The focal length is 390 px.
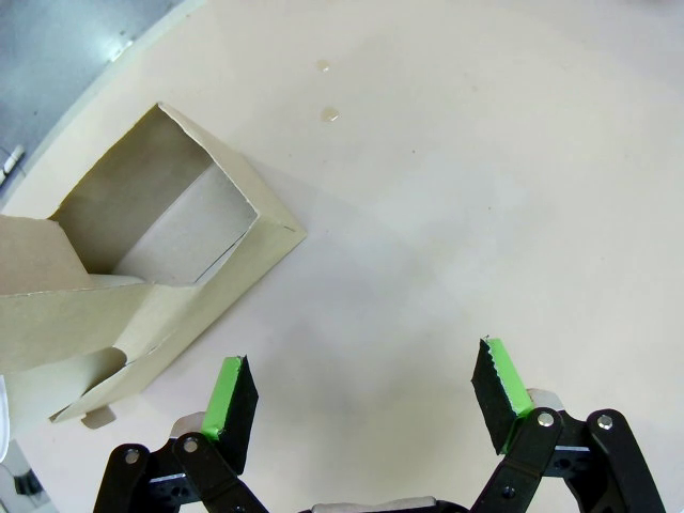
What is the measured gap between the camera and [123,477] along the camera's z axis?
3.02 inches

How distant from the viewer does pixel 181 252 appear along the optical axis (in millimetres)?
260

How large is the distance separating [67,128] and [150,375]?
24.9cm

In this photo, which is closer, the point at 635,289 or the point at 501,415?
the point at 501,415

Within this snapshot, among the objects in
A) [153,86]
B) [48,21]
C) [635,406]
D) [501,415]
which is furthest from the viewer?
[48,21]

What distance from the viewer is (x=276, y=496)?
0.239 metres

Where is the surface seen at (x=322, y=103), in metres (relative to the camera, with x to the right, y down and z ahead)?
(-0.013, -0.109, 0.251)

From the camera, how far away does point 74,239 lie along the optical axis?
0.202m

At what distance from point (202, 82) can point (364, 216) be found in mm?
168

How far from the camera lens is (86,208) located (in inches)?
7.59

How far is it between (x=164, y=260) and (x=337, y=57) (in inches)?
7.59

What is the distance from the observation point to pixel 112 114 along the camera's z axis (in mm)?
280

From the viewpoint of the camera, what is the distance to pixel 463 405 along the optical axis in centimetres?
22.6

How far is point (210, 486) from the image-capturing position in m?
0.076

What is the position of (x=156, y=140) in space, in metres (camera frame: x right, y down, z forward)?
(-0.104, -0.068, 0.193)

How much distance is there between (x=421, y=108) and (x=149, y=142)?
0.172 metres

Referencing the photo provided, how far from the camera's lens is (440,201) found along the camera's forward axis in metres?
0.236

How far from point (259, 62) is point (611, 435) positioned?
11.82 inches

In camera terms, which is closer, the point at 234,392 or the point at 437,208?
the point at 234,392

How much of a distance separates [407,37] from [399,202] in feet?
0.411

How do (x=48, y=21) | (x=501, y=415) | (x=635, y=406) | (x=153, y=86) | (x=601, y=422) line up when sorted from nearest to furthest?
1. (x=601, y=422)
2. (x=501, y=415)
3. (x=635, y=406)
4. (x=153, y=86)
5. (x=48, y=21)

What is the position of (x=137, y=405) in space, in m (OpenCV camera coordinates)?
(-0.159, 0.112, 0.259)

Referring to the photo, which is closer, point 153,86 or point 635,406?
point 635,406
